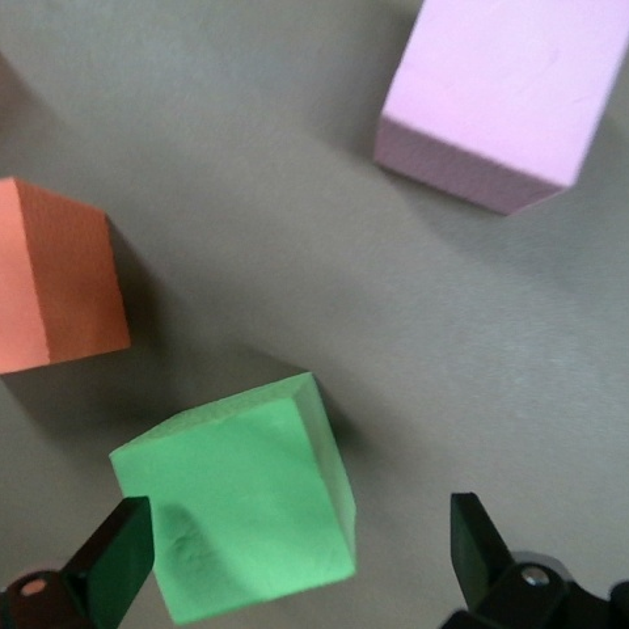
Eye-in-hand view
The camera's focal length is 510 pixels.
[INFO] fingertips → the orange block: 4.4 inches
